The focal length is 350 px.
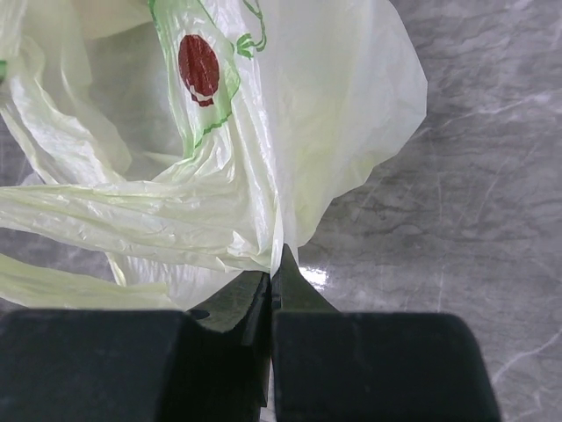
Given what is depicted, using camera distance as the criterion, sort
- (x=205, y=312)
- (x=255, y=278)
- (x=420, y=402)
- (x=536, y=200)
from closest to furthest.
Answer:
(x=420, y=402) → (x=205, y=312) → (x=255, y=278) → (x=536, y=200)

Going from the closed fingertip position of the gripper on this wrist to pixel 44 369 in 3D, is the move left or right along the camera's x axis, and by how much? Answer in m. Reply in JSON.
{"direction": "left", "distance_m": 0.017}

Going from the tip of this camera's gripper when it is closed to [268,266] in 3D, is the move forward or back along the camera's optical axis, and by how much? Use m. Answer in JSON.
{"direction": "back", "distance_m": 0.033}

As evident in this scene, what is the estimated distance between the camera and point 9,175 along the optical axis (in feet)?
1.340

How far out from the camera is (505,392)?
0.781 ft

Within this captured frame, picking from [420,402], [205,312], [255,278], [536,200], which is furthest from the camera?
[536,200]

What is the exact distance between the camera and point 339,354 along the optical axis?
3.1cm

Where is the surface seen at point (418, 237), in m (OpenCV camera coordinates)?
(0.097, 0.021, 0.256)

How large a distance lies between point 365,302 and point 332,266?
0.124 feet

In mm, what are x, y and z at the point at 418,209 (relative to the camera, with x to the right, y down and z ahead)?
(97, 0, 256)

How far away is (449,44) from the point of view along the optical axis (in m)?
0.247

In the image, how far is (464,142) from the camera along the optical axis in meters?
0.245

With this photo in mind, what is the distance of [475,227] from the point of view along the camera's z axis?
24.3 cm

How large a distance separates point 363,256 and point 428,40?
16.8cm

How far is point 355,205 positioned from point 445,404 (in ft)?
0.809

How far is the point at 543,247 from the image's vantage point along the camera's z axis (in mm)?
229

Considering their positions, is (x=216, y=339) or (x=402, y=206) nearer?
(x=216, y=339)

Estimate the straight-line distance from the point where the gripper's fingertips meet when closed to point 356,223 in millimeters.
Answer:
135

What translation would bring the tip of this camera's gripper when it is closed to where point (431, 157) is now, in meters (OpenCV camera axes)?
(0.111, -0.056, 0.103)

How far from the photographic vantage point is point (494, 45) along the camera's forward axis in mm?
237

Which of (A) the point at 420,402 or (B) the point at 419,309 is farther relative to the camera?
(B) the point at 419,309

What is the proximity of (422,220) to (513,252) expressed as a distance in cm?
6.3

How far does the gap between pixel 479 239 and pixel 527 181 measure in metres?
0.050

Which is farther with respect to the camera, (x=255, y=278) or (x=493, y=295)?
(x=493, y=295)

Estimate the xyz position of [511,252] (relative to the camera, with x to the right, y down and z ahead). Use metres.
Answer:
(0.154, 0.030, 0.236)

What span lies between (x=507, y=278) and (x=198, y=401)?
255 millimetres

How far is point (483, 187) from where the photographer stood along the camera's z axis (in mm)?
241
